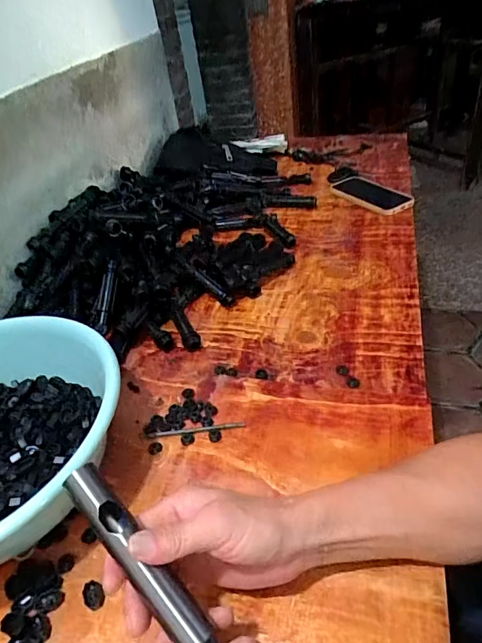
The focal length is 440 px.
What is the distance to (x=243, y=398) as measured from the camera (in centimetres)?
52.3

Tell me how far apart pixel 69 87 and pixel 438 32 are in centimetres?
231.9

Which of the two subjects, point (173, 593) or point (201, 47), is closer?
point (173, 593)

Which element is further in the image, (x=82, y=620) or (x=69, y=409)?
(x=69, y=409)

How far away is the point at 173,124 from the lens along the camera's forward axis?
126.4 cm

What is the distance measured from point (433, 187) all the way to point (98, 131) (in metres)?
1.742

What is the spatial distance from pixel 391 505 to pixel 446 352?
46.66 inches

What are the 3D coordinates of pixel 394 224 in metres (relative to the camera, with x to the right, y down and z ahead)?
(0.273, -0.172, 0.786)

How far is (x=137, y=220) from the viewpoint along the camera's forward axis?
2.286 ft

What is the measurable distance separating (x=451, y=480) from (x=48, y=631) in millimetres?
346

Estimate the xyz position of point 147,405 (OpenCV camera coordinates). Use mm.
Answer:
(-113, 101, 535)

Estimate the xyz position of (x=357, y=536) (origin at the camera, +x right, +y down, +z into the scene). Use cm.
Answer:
(8.8, 16.1, 33.1)

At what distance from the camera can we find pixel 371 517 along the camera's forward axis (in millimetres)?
337

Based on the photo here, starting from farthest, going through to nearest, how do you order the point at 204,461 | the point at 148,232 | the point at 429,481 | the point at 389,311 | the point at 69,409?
the point at 148,232 > the point at 389,311 > the point at 69,409 > the point at 204,461 > the point at 429,481

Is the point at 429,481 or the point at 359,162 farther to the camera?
the point at 359,162

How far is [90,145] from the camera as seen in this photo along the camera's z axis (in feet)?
2.887

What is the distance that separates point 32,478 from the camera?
43.4 centimetres

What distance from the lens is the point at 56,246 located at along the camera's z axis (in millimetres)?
692

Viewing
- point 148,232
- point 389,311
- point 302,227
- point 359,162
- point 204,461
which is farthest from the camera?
point 359,162

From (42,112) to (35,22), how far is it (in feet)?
1.545

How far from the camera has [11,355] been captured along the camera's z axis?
1.784 ft

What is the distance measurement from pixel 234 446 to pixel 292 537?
16.4 cm

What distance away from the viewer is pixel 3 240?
2.189 ft
